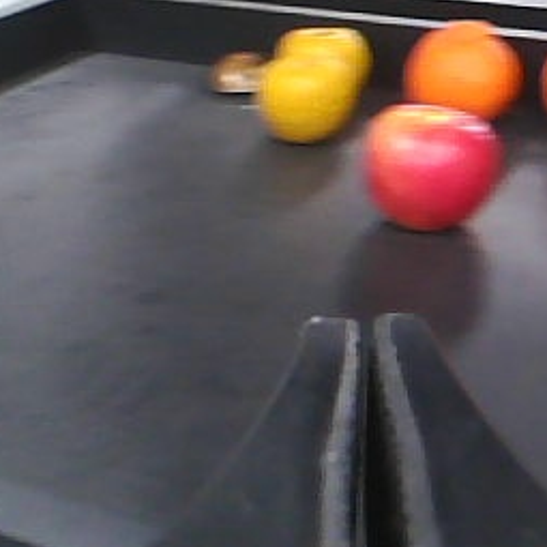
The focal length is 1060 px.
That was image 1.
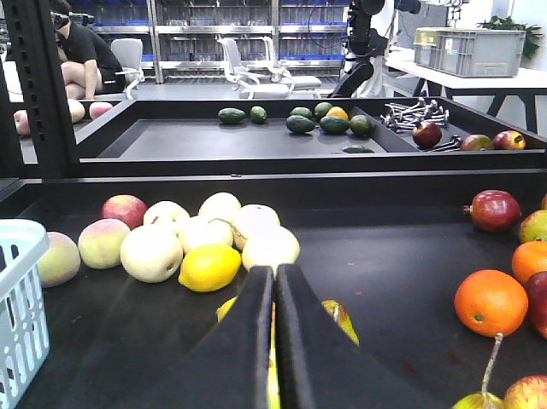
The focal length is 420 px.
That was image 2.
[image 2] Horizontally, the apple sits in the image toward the left.
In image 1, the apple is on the right.
